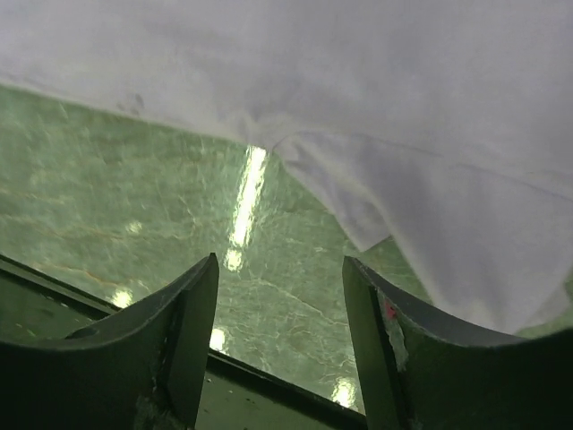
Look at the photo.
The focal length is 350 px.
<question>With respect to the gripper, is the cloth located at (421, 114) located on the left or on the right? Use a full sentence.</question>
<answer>Aligning the TCP with the cloth located at (421, 114) requires a shift to the right.</answer>
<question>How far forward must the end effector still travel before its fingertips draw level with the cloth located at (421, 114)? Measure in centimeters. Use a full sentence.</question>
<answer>In the gripper's forward direction, the gap from the tips to the cloth located at (421, 114) measures 9.9cm.</answer>
